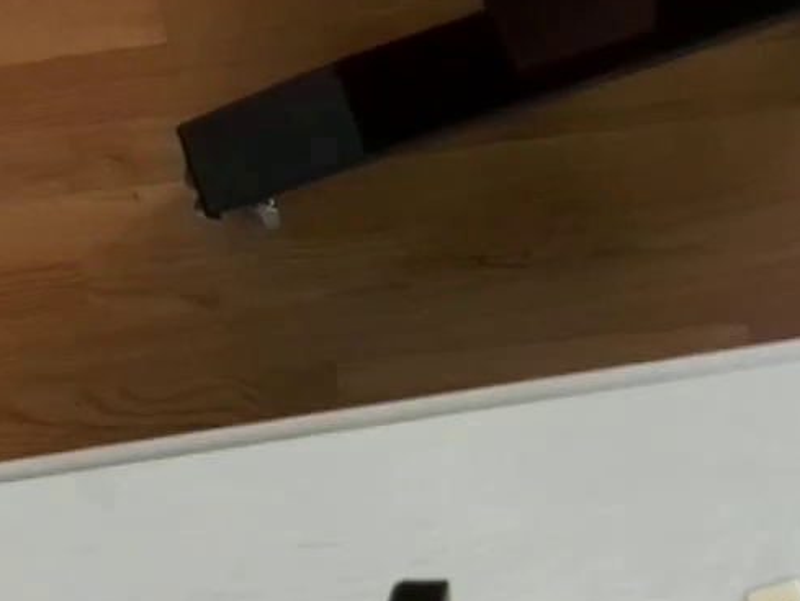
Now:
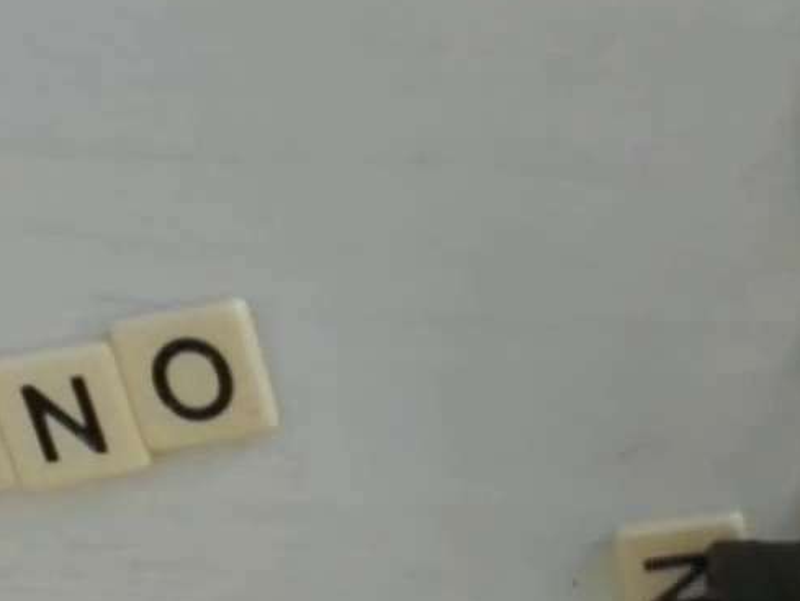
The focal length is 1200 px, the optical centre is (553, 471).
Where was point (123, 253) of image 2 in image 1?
out of view
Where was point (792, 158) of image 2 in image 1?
out of view
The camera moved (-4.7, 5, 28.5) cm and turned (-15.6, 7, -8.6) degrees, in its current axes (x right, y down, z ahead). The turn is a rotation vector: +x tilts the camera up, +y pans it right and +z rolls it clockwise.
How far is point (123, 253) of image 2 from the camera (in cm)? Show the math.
Match in image 1: out of view, so can't triangulate
Depth ~ 16.4 cm
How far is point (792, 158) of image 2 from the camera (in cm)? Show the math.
Match in image 1: out of view, so can't triangulate
Depth ~ 15.9 cm
